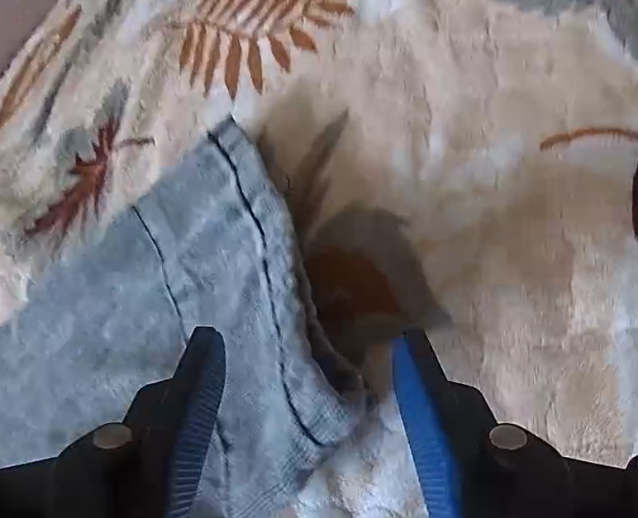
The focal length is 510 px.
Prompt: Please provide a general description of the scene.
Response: A cream-coloured covering with a leaf pattern in brown, red and grey tones fills most of the view. A grey-blue piece of fabric with dark stitching lies on it, extending in from the left. Two black gripper fingers with ribbed inner surfaces reach in from the bottom.

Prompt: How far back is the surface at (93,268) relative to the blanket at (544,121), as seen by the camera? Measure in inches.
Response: By about 3.1 inches.

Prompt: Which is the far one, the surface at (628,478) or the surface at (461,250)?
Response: The farther one is the surface at (461,250).

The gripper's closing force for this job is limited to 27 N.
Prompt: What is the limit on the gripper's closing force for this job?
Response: The gripper's closing force is limited to 27 N.

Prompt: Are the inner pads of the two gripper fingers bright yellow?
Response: No, the inner pads of the gripper fingers are blue.

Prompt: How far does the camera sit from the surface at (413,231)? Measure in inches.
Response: It's roughly 7.3 inches from the lens.

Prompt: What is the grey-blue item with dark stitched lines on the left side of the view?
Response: It appears to be a piece of denim-like fabric, possibly part of a garment.

